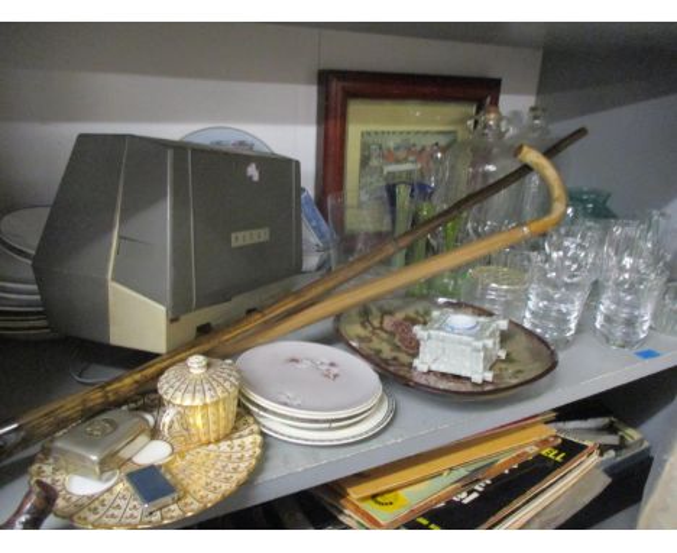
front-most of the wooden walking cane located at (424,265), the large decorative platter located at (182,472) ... large decorative platter
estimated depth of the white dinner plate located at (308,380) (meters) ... 0.953
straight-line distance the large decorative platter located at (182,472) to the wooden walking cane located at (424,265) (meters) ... 0.394
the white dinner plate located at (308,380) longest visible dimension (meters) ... 0.179
